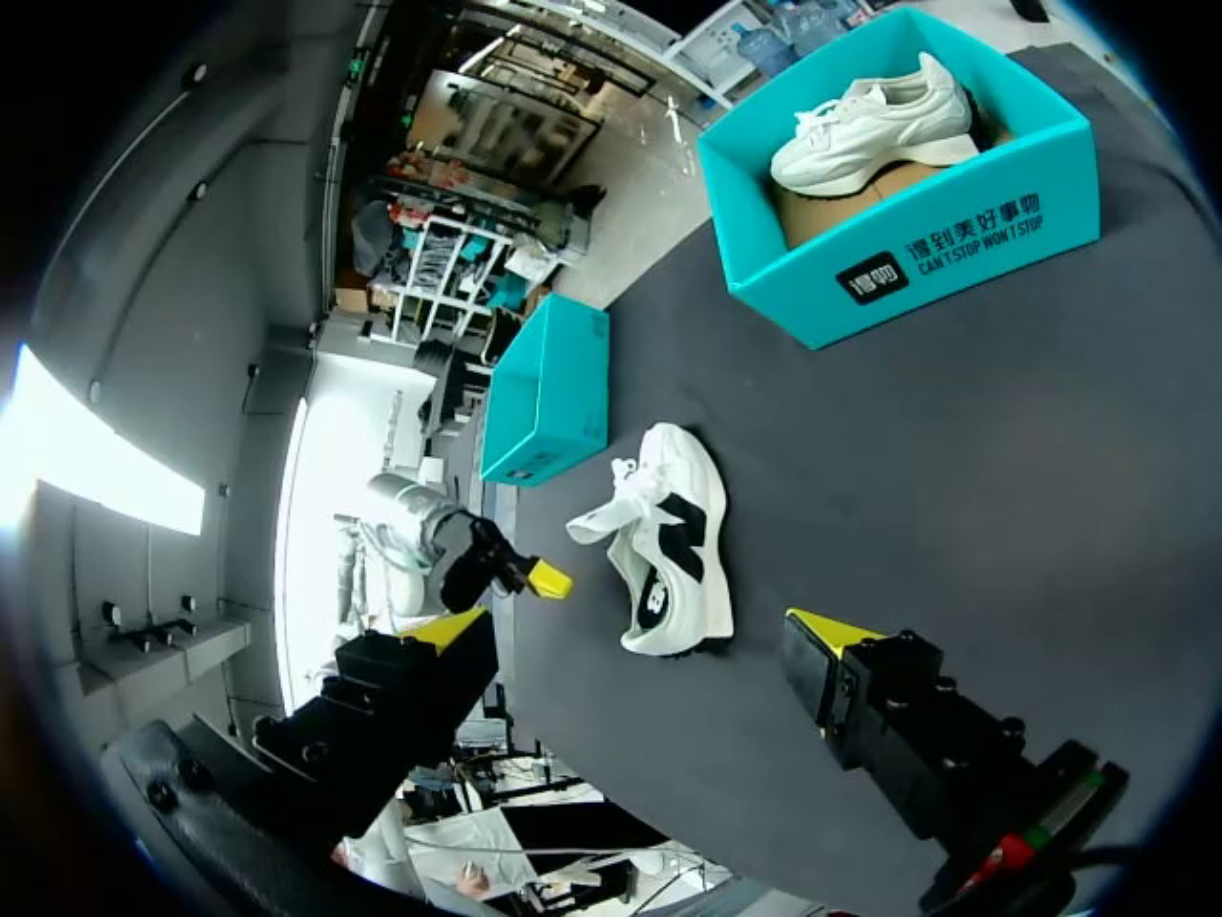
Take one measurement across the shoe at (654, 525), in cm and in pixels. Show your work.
Real size ≈ 23.5 cm
Endpoints: (624, 461), (708, 638)
Size in pixels = √((708 - 624)² + (638 - 461)²) = 196 px
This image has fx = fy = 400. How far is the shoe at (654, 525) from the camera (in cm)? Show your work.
Depth = focal length · real size / size in pixels = 400 · 23.5 / 196 = 48.0 cm
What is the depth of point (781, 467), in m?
0.414
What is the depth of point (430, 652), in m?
0.072
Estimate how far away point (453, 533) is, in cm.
43.9
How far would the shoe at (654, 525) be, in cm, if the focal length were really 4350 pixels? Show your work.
Depth = focal length · real size / size in pixels = 4350 · 23.5 / 196 = 521.6 cm
